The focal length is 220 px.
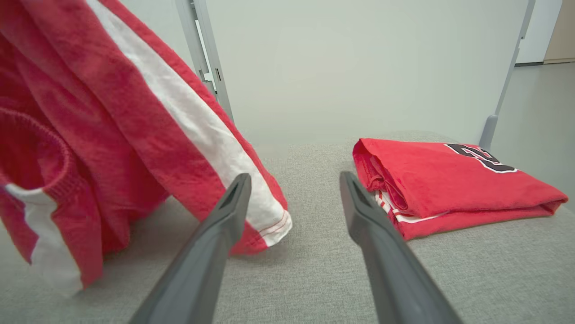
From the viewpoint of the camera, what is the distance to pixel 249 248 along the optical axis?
0.674ft

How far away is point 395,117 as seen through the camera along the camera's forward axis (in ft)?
2.53

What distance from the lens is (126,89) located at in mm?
145

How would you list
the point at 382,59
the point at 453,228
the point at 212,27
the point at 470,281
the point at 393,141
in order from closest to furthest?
the point at 470,281 → the point at 453,228 → the point at 393,141 → the point at 212,27 → the point at 382,59

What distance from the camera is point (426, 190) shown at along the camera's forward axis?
25.6 centimetres

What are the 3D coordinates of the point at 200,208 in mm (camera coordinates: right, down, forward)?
(-73, 39, 185)

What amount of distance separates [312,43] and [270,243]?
620 millimetres

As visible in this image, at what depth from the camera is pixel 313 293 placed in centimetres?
19.5

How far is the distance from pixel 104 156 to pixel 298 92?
62.1cm

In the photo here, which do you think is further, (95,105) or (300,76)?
(300,76)

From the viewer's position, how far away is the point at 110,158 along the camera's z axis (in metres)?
0.16

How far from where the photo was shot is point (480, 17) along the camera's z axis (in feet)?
2.07

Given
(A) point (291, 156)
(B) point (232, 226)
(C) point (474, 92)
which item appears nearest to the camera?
(B) point (232, 226)

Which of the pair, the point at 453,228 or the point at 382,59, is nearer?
the point at 453,228

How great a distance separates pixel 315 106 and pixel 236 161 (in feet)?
1.99

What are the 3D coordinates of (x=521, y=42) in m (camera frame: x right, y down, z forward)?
(0.892, -0.449, 0.795)

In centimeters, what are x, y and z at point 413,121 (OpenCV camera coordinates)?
(44.6, -13.8, 78.2)

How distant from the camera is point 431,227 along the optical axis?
22.9 centimetres

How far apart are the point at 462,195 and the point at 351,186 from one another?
22.7cm

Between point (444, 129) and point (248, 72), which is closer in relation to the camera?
point (248, 72)

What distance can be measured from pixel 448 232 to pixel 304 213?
156 mm

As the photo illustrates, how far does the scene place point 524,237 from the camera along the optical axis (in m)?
0.22

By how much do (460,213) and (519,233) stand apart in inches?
2.36
